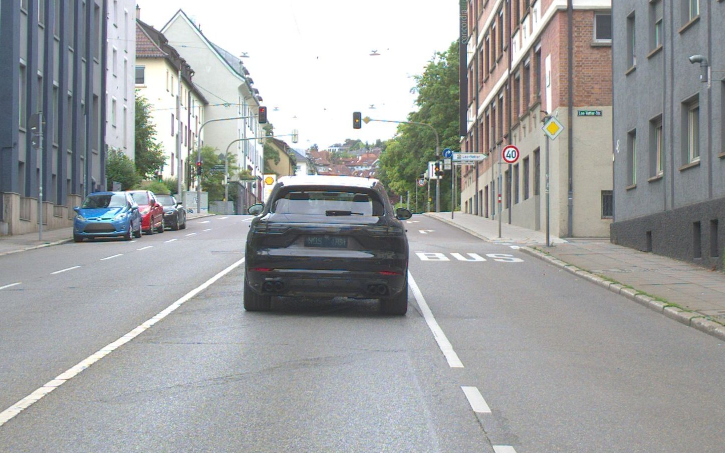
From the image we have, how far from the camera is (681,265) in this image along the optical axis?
31714 mm

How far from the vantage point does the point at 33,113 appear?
53.5 m

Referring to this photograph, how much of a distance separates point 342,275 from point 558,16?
131 feet

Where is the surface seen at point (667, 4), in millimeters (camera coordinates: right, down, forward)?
(6514, -4731, 36631)

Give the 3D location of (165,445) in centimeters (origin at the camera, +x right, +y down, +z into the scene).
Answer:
(-117, 129, 1018)

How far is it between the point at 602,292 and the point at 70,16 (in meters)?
38.8

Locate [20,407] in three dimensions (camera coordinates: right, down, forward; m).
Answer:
(-2.33, 1.23, 11.73)

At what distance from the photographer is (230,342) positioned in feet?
55.2

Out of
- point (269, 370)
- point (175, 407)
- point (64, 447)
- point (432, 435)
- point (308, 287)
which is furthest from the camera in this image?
point (308, 287)

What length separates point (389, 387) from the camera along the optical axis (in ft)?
43.3

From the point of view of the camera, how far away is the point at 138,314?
20.5 m

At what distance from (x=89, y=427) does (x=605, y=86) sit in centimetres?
4344

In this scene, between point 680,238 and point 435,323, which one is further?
point 680,238

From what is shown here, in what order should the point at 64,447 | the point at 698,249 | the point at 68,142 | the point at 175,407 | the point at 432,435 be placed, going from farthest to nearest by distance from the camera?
the point at 68,142 → the point at 698,249 → the point at 175,407 → the point at 432,435 → the point at 64,447

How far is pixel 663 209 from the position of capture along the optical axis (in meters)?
36.6

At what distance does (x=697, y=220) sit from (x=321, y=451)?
77.3 ft

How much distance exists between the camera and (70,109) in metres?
61.7

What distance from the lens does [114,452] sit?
9863mm

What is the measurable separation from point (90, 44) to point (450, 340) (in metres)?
49.3

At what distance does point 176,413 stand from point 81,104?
170ft

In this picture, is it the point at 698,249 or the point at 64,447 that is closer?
the point at 64,447

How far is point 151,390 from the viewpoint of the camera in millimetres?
12801
